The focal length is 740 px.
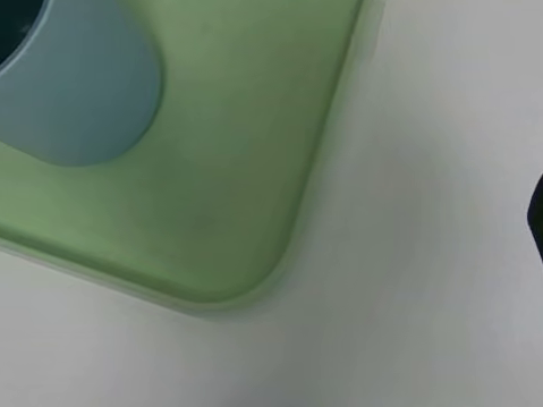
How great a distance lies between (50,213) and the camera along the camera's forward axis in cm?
30.1

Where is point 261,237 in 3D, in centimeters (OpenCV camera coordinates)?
(-0.5, 1.3, 28.2)

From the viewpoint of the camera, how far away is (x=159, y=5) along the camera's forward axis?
1.014 feet

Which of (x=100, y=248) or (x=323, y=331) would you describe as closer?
(x=323, y=331)

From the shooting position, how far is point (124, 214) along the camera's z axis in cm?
29.4

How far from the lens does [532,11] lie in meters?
0.282

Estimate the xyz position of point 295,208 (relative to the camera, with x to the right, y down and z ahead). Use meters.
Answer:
(0.008, 0.002, 0.282)

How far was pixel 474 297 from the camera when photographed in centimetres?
26.6

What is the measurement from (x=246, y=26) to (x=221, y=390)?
0.144 metres

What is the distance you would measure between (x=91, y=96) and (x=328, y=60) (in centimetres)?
9.7

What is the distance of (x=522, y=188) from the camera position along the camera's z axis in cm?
27.0

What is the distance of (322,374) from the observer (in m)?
0.270

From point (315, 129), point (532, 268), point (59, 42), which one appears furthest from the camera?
point (315, 129)

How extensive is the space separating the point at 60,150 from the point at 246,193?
0.073 metres

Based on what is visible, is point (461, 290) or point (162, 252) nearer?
point (461, 290)

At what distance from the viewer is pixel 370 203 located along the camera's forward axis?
0.915 ft

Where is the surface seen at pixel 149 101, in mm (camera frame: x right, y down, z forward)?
(-49, -40, 287)

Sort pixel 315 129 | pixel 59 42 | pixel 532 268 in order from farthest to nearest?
pixel 315 129, pixel 532 268, pixel 59 42

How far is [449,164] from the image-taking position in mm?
277

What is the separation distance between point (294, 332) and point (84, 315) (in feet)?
0.281

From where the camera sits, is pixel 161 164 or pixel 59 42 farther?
pixel 161 164

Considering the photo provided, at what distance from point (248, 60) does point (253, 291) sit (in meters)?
0.092
